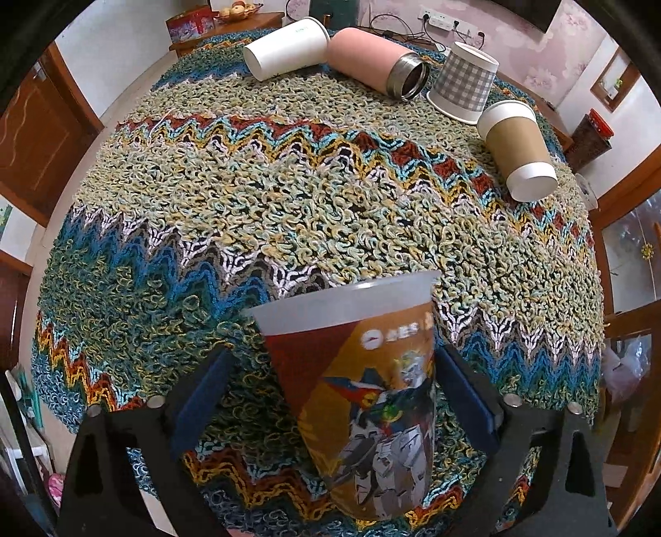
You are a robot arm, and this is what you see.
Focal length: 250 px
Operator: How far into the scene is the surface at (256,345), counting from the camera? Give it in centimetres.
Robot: About 15.0 centimetres.
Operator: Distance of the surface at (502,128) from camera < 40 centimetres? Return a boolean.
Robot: True
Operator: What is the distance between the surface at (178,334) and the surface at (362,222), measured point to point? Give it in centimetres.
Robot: About 15.0 centimetres.
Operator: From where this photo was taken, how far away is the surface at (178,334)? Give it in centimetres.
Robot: About 14.8 centimetres.
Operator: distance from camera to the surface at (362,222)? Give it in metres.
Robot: About 0.175 metres.
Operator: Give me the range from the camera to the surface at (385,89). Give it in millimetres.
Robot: About 204 millimetres.
